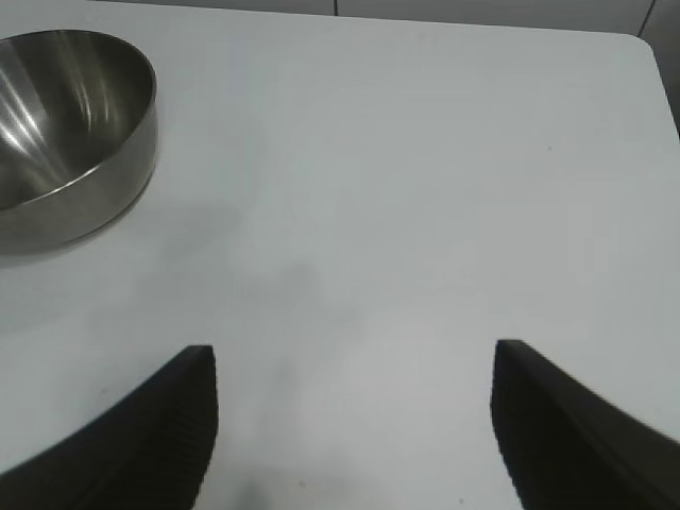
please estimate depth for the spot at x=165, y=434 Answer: I'd estimate 0.092 m.
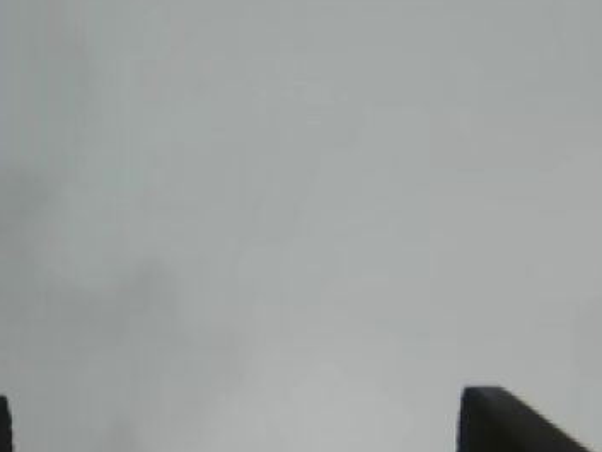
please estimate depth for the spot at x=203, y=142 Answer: I'd estimate 0.456 m.
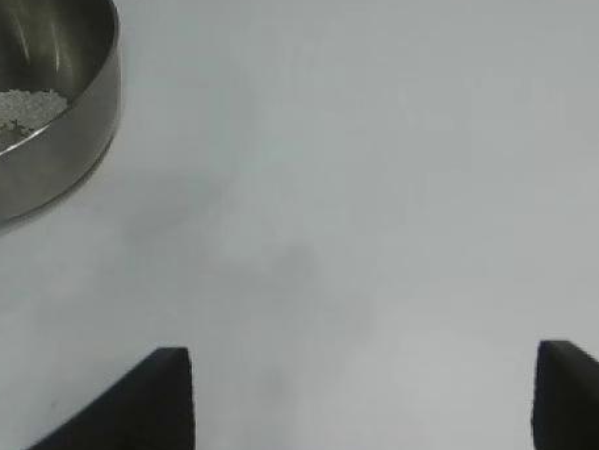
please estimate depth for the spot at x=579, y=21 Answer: I'd estimate 0.547 m.
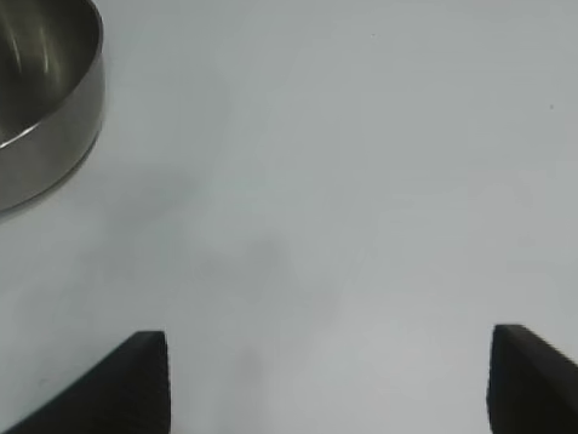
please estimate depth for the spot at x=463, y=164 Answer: I'd estimate 0.444 m.
